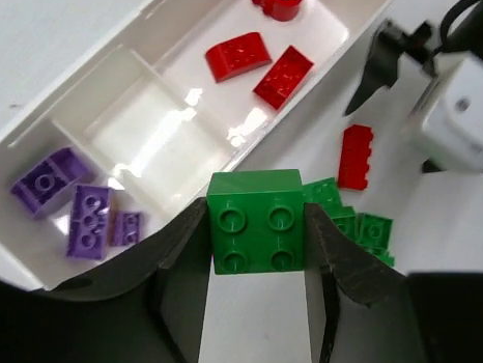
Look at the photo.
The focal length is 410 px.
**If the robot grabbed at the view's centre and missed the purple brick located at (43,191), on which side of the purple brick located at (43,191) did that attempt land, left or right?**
right

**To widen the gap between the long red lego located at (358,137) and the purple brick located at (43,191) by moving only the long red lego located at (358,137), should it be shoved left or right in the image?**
right

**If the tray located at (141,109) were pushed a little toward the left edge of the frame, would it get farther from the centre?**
yes

